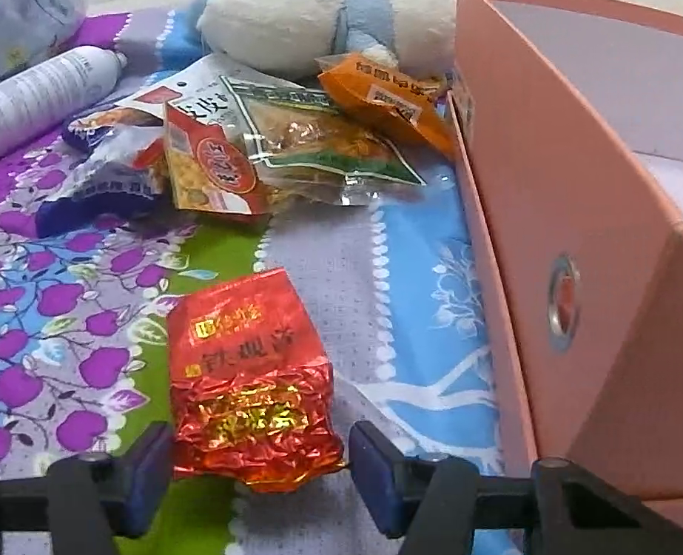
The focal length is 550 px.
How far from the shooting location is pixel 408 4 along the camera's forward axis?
392 millimetres

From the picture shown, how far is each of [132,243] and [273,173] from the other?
0.09 m

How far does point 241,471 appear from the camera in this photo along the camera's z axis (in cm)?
13.3

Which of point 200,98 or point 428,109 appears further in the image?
point 200,98

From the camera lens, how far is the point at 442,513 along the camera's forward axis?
0.08 meters

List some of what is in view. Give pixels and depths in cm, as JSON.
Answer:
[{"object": "crumpled plastic bag", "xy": [29, 15], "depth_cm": 38.0}, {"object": "pink box", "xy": [584, 200], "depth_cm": 13.2}, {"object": "white spray can", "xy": [7, 111], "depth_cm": 36.4}, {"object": "red foil packet", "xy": [251, 377], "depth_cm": 14.9}]

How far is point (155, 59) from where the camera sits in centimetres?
48.6

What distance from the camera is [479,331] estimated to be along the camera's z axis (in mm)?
235

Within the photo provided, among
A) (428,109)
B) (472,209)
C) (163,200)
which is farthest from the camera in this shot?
(428,109)

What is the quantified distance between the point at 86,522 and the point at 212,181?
0.24 meters

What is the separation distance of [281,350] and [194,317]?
0.111ft

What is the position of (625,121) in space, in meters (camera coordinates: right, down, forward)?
(0.219, -0.118, 0.368)

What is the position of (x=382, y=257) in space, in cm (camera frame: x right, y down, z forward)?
(2.1, -1.0, 27.4)

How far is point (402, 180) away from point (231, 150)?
10.5 cm

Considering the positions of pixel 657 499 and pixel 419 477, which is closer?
pixel 419 477

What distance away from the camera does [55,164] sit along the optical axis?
0.36m

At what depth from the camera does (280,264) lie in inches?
10.55

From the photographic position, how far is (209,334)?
164 millimetres
